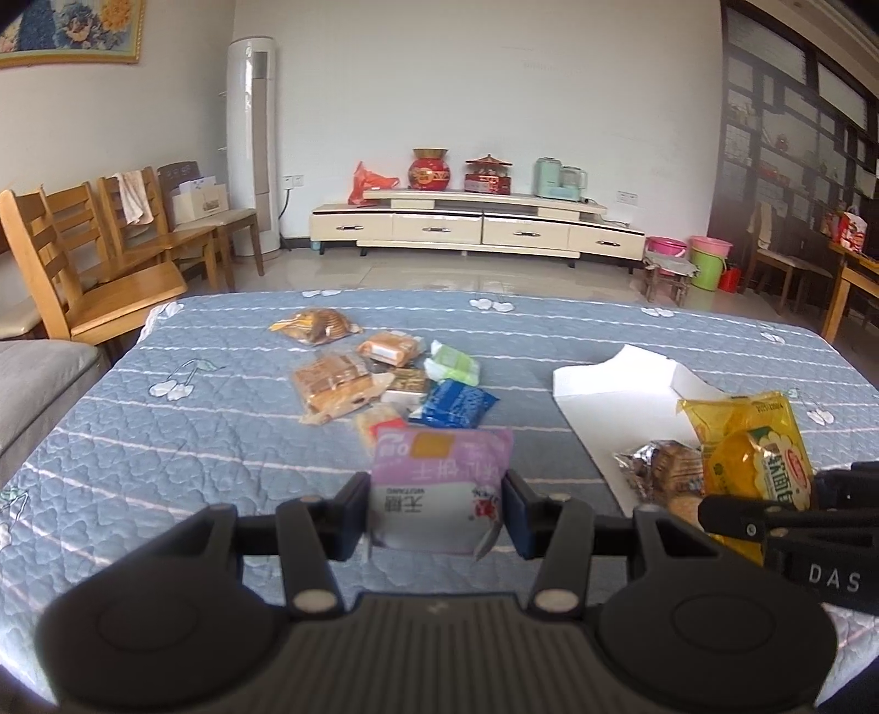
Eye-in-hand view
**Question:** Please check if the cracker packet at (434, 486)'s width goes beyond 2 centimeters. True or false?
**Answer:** true

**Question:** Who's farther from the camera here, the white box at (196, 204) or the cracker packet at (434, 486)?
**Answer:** the white box

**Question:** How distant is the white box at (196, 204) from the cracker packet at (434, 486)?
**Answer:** 221.5 centimeters

